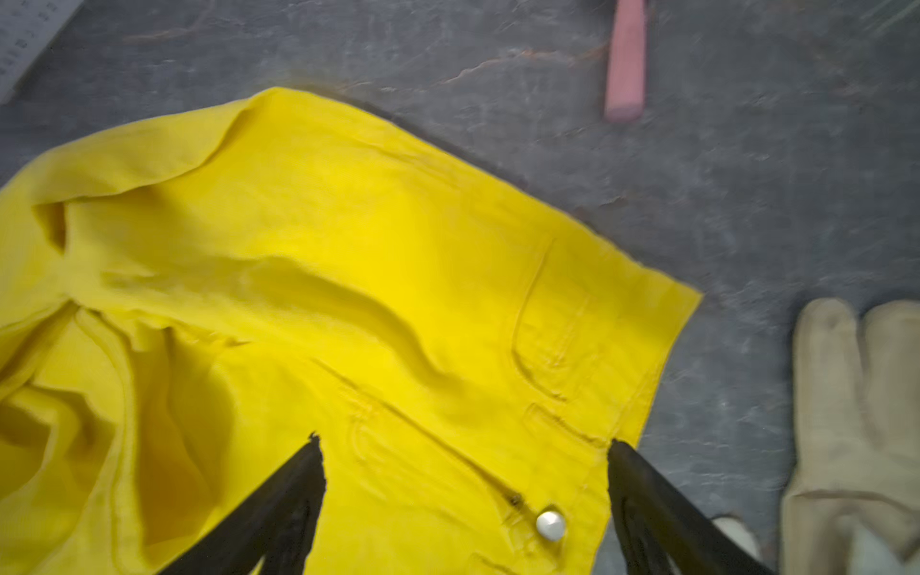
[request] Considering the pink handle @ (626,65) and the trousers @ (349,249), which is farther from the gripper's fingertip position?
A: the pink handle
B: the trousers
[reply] A: the pink handle
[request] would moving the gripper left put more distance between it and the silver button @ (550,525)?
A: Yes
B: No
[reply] A: Yes
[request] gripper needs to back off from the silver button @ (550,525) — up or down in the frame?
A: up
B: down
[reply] A: up
